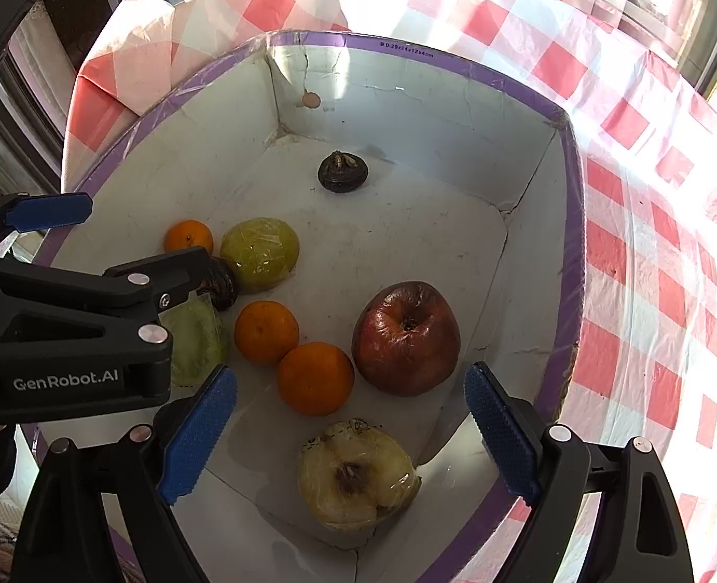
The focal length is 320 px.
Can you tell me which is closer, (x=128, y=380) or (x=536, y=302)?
(x=128, y=380)

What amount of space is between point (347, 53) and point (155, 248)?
8.19 inches

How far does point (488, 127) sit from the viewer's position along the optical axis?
0.19 metres

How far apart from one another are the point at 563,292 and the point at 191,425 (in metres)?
0.14

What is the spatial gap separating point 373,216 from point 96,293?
0.690 ft

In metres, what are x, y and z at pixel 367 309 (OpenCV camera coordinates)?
(0.005, 0.010, 0.175)

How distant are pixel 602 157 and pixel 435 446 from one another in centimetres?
38.1

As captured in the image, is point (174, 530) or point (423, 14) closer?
point (174, 530)

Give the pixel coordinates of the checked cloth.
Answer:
(661,250)

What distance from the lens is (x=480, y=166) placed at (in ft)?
0.73

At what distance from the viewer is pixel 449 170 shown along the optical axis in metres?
0.24

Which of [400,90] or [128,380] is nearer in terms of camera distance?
[128,380]

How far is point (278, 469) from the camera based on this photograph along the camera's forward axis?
17.6cm

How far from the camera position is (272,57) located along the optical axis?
0.665 feet

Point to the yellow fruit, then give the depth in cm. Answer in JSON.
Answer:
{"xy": [358, 476], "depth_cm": 14.7}

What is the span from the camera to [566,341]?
0.320ft

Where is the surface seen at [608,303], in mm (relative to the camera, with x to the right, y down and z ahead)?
(218, 12, 216)

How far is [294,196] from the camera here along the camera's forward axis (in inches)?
10.10

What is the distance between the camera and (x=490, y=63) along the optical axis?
0.27 m
